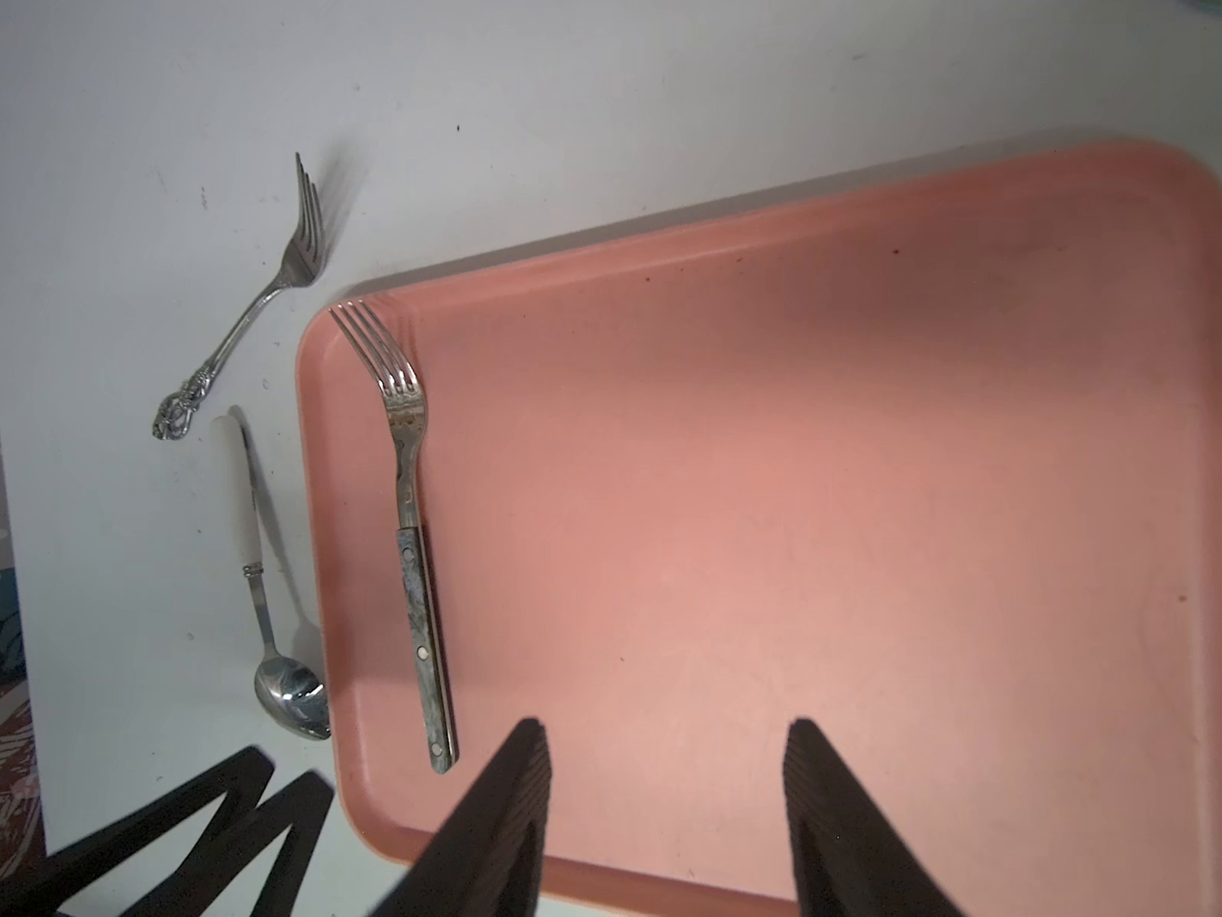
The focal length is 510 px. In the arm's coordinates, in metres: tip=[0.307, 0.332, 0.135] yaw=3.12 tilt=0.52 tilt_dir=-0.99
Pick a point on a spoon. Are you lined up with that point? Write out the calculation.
Spoon: at (287, 685)
Spot straight below the gripper: (759, 576)
Offset right in the image ≈ -0.268 m
Offset up in the image ≈ -0.084 m
Image right, in the arm's axes = (cos(yaw), sin(yaw)) = (cos(3.12), sin(3.12)) = (-1.000, 0.022)
Image up, in the arm's axes = (-sin(yaw), cos(yaw)) = (-0.022, -1.000)
Move = offset right × image right + offset up × image up = -0.268 × (-1.000, 0.022) + (-0.084) × (-0.022, -1.000) = (0.270, 0.078) m
New position = tip + move = (0.307, 0.332) + (0.270, 0.078) = (0.577, 0.410) m
Length of the move = √(0.270² + 0.078²) = 0.281 m
Lined up (within 0.02 m)? 0.281 ≥ 0.02, so no
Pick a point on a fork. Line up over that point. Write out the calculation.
Fork: at (302, 262)
Spot straight below the gripper: (759, 576)
Offset right in the image ≈ -0.246 m
Offset up in the image ≈ 0.138 m
Image right, in the arm's axes = (cos(yaw), sin(yaw)) = (cos(3.12), sin(3.12)) = (-1.000, 0.022)
Image up, in the arm's axes = (-sin(yaw), cos(yaw)) = (-0.022, -1.000)
Move = offset right × image right + offset up × image up = -0.246 × (-1.000, 0.022) + 0.138 × (-0.022, -1.000) = (0.243, -0.143) m
New position = tip + move = (0.307, 0.332) + (0.243, -0.143) = (0.550, 0.189) m
Length of the move = √(0.243² + (-0.143)²) = 0.282 m
Already lined up (within 0.02 m)? 0.282 ≥ 0.02, so no
